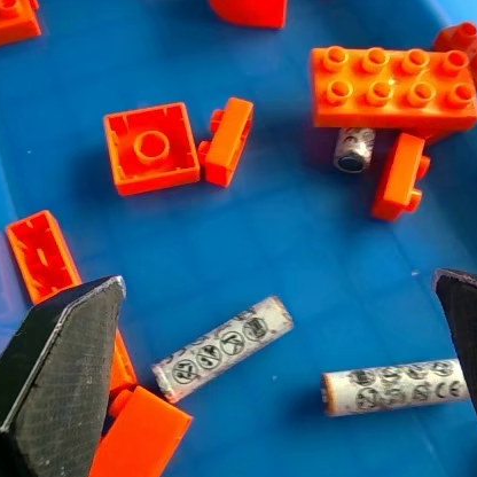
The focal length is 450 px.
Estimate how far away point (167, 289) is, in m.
0.161
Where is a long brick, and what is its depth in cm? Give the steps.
Location: (396, 90)
Edge pixels: (313, 86), (475, 91)
Size in the image = √((475 - 313)² + (91 - 86)²) = 162 px
Actual size ≈ 5.9 cm
Distance = focal length · actual size / size in the image = 450 · 5.9 / 162 = 16.4 cm
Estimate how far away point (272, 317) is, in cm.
14.8
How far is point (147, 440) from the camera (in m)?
0.130
